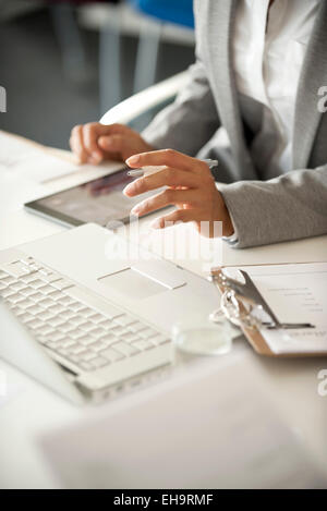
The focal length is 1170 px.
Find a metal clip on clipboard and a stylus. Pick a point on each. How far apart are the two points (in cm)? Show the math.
Metal clip on clipboard: at (246, 303), depth ≈ 140.7 cm
Stylus: at (160, 168), depth ≈ 153.0 cm
Gap in the image plane ≈ 20.1 cm
Depth gap = 153.0 - 140.7 = 12.3 cm
Distance = sqrt(gap in the image plane^2 + depth gap^2) = sqrt(20.1^2 + 12.3^2) = 23.6 cm
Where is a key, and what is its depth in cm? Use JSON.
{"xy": [94, 302], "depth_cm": 140.4}
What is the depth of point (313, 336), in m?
1.35
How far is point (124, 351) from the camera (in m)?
1.31
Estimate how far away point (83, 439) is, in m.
1.20
